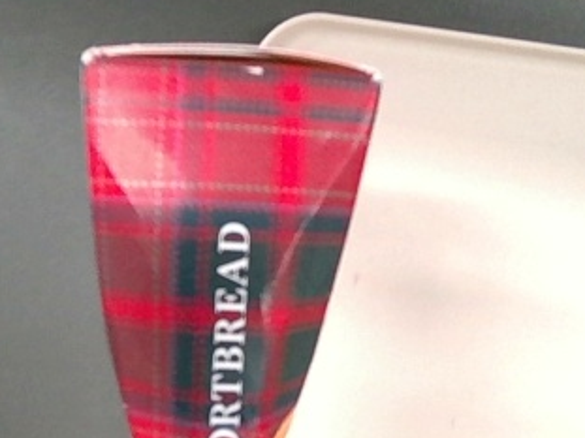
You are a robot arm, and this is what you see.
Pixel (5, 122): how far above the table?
It's 0.0 centimetres up.
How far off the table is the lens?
The camera is at 37.4 centimetres.
